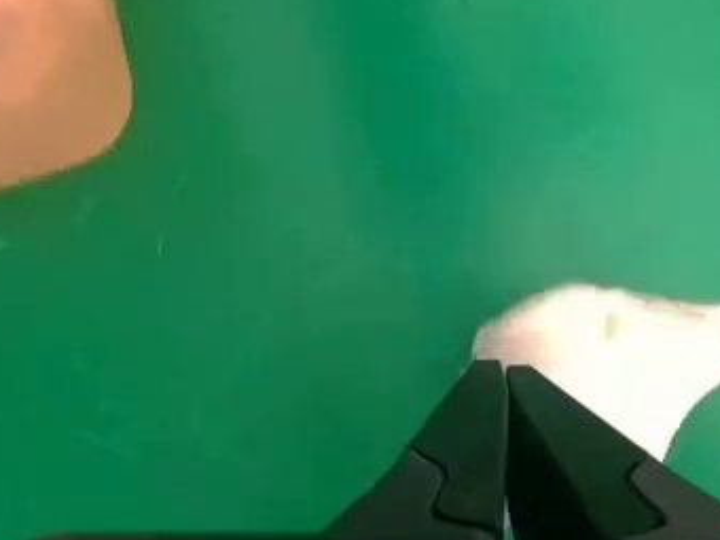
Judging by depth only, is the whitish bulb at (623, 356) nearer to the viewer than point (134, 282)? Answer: yes
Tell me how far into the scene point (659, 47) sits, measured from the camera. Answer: I'd estimate 169 millimeters.
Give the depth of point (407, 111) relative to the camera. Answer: 180 millimeters, roughly.
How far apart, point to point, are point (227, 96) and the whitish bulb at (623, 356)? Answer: About 123 millimeters.
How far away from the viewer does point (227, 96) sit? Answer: About 190 millimeters from the camera.
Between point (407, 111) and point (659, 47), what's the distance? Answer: Somewhere around 67 millimeters.
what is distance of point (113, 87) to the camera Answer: It's 187 millimeters away.
